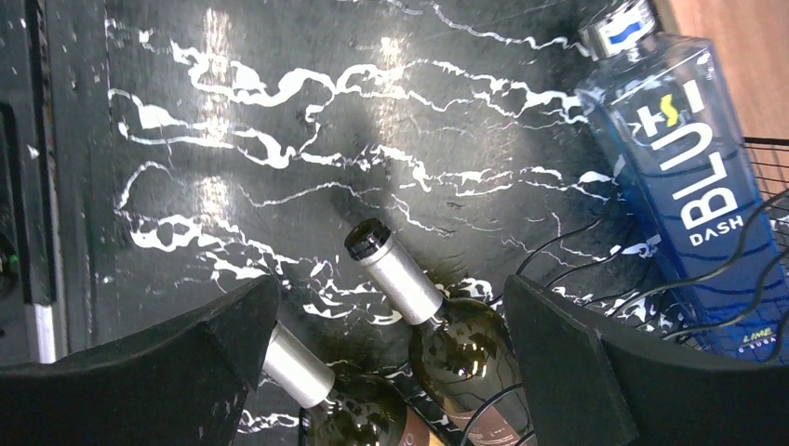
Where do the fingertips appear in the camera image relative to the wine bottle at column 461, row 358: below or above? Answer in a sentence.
The fingertips appear above the wine bottle at column 461, row 358 in the camera image.
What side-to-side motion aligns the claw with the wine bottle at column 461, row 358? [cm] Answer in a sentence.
The TCP must translate sideways to align with the wine bottle at column 461, row 358, by 4.5 cm right.
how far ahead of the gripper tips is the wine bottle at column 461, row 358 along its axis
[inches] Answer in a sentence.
The fingertips would come level with the wine bottle at column 461, row 358 after a forward move of 0.7 in.
